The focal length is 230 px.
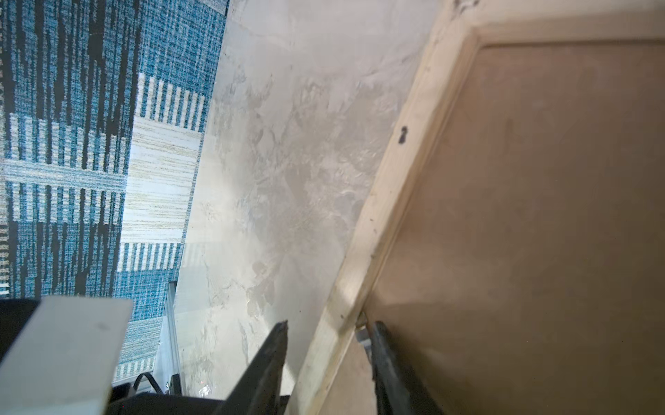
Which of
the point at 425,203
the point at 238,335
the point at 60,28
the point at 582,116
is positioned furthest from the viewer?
the point at 60,28

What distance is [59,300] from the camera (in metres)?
0.065

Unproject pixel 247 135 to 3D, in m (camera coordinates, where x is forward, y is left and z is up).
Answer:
(0.262, 0.091, 0.072)

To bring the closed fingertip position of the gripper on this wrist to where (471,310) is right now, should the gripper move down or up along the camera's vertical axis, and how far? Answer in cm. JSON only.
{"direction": "up", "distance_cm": 1.8}

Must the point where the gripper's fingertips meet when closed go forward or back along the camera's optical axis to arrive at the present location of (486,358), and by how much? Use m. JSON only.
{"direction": "back", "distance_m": 0.020}

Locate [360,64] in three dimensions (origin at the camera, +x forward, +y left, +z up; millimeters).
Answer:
(134, -18, 76)

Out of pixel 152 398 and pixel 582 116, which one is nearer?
pixel 582 116

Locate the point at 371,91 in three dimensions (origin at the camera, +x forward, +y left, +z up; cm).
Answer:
(12.7, -2.3, 5.8)

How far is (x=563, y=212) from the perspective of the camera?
6.2cm

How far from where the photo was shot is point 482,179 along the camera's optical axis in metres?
0.077

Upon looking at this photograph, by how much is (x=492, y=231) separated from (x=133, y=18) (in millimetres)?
551

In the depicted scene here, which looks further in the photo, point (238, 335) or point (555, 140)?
point (238, 335)

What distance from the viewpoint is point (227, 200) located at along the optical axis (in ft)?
0.971

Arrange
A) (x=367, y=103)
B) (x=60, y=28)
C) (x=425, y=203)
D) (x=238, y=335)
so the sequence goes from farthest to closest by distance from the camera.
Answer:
(x=60, y=28) > (x=238, y=335) > (x=367, y=103) > (x=425, y=203)

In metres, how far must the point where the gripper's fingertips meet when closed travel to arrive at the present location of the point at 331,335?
0.020

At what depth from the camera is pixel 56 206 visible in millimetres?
413

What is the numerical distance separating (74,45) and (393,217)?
532 mm

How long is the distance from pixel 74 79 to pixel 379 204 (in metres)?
0.527

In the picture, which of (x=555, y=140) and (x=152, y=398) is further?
(x=152, y=398)

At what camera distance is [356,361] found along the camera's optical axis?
107 millimetres

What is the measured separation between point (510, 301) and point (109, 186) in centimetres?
60.2

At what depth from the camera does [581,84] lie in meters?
0.060

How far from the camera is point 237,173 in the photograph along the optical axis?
276 millimetres

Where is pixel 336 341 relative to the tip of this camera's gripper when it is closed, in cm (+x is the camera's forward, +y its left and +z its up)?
(1.6, -0.5, -1.0)

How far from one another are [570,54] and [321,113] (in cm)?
12.2

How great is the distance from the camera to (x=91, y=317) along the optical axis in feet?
0.215
